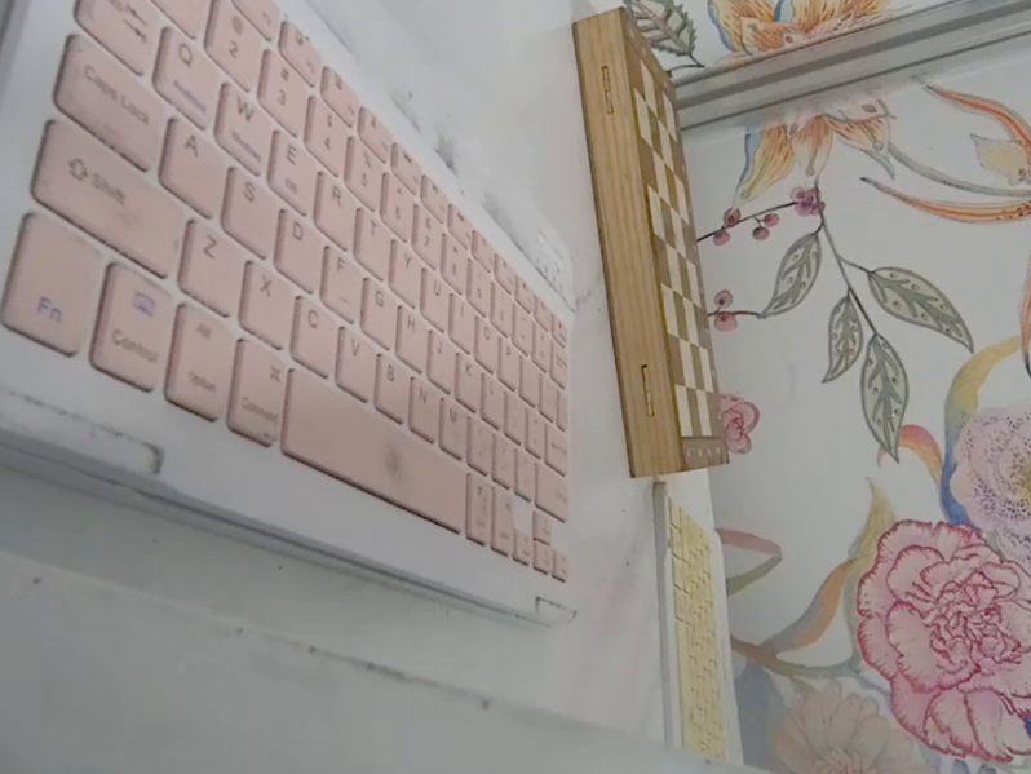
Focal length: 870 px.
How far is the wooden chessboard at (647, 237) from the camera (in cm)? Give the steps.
Physical size ≈ 23.7 cm
Opposite edges: (616, 9), (679, 470)
Apparent size = √((679 - 616)² + (470 - 9)²) = 465 px
Distance = focal length · physical size / apparent size = 870 · 23.7 / 465 = 44.3 cm
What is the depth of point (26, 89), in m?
0.140
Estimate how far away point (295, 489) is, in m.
0.187
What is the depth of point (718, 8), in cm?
65.9
